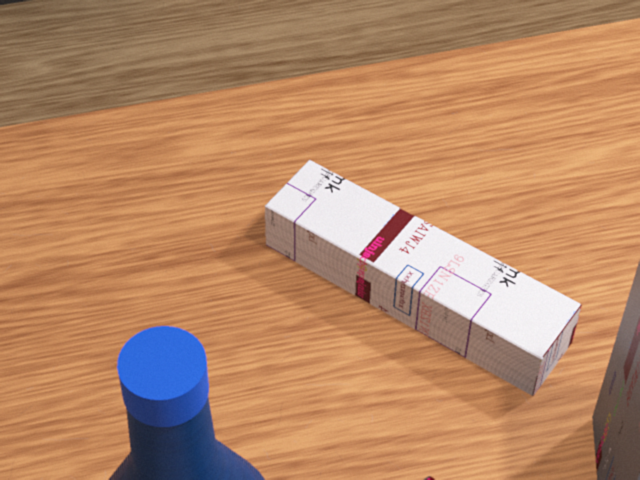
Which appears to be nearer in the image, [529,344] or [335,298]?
[529,344]

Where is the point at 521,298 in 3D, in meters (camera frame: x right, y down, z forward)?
(0.117, 0.034, 0.818)

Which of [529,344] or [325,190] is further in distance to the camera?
[325,190]

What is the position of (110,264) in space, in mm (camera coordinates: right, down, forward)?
(-131, 15, 881)

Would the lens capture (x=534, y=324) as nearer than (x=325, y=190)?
Yes

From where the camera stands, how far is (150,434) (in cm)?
48.3

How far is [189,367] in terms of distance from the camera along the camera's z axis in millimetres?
472

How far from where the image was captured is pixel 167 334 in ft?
1.57

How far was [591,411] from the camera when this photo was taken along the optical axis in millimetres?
816

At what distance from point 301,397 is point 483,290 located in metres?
0.12

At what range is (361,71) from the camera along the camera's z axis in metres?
0.99

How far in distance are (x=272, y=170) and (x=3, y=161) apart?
179 millimetres

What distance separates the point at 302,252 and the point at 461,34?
5.228 feet

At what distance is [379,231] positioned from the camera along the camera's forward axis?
848 mm

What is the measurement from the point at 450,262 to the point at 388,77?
0.20m

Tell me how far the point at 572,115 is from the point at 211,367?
317mm

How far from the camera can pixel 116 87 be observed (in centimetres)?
231.3

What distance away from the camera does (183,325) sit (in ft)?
2.79

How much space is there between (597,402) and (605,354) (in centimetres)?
5.3

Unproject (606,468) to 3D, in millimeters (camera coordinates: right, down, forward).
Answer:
(155, 123, 759)

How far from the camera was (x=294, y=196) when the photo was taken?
86.5 cm
